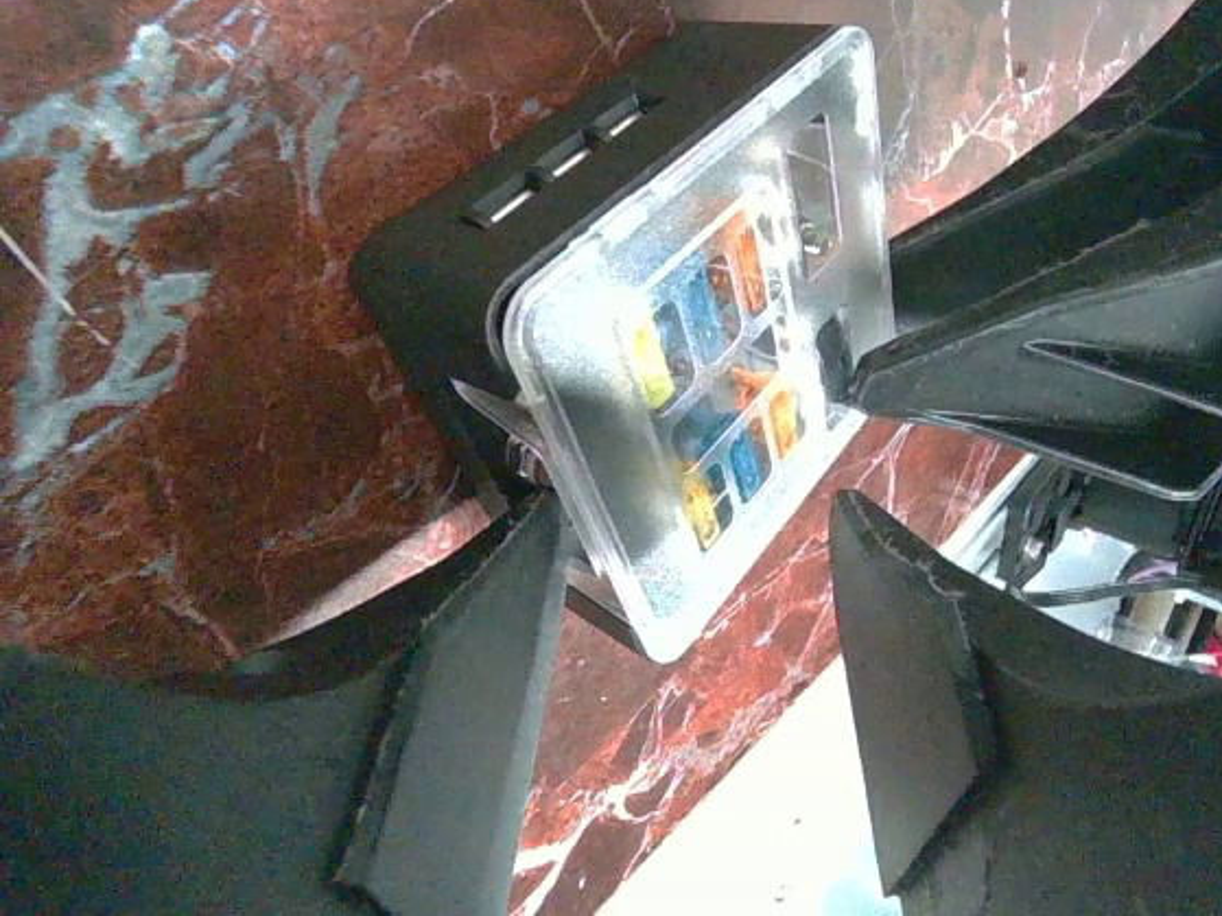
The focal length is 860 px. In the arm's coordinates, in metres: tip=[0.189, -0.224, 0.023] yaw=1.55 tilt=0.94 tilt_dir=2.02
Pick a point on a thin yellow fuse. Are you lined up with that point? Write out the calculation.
Thin yellow fuse: pixel (696, 499)
Going straight down, the gripper lands at: (666, 496)
Error right in the picture ≈ -0.001 m
Error up in the picture ≈ 0.004 m
Picture right, in the arm's axes = (cos(yaw), sin(yaw)) = (cos(1.55), sin(1.55)) = (0.021, 1.000)
Picture up, in the arm's axes = (-sin(yaw), cos(yaw)) = (-1.000, 0.021)
Move = error right × picture right + error up × picture up = -0.001 × (0.021, 1.000) + 0.004 × (-1.000, 0.021) = (-0.004, -0.001) m
Target = tip + move = (0.189, -0.224) + (-0.004, -0.001) = (0.185, -0.225) m
Distance to move = √((-0.004)² + (-0.001)²) = 0.004 m
Lined up (within 0.02 m)? 0.004 < 0.02, so yes
